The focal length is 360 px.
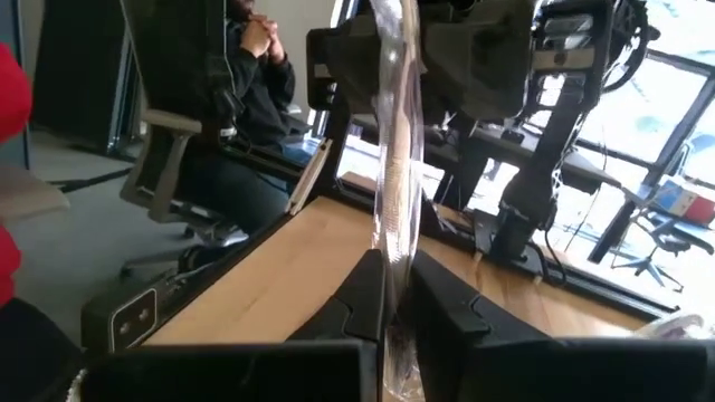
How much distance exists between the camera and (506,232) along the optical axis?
2.057 feet

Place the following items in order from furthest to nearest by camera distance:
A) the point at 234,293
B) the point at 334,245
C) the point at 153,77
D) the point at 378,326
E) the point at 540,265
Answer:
the point at 153,77, the point at 540,265, the point at 334,245, the point at 234,293, the point at 378,326

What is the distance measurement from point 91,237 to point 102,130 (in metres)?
1.002

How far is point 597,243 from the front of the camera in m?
2.634

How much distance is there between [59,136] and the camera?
2238 mm

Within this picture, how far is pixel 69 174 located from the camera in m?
1.891

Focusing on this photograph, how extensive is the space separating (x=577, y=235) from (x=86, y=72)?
11.438ft

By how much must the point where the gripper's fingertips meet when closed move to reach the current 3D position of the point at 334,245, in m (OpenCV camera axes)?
(-0.054, 0.046, 0.424)

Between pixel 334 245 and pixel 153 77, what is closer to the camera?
pixel 334 245

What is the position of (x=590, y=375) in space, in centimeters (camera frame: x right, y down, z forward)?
(2.3, 1.7, 3.6)

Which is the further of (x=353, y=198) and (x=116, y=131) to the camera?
(x=116, y=131)

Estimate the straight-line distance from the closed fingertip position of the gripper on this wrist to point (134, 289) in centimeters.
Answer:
27.0

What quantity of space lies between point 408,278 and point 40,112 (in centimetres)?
296.7

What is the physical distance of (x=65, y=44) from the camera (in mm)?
2093

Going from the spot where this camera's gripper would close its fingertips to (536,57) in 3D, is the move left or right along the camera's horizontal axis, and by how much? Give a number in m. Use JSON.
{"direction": "right", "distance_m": 0.085}

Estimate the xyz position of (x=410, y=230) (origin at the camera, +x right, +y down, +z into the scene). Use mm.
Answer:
(13, 8, 103)

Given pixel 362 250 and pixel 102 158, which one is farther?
pixel 102 158

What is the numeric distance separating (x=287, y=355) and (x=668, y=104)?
152.40 inches

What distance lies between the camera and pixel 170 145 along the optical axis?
0.735m

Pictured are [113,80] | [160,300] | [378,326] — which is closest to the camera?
[378,326]

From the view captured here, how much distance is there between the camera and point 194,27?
659 mm

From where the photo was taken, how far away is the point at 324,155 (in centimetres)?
62.9

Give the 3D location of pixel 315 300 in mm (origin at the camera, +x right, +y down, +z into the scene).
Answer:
(-56, 115, 416)

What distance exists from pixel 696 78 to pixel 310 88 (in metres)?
3.763

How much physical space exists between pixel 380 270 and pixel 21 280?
1.688 metres

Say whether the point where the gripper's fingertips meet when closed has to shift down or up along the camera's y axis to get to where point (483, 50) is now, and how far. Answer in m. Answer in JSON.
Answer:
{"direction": "up", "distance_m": 0.097}

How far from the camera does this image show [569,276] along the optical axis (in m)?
0.628
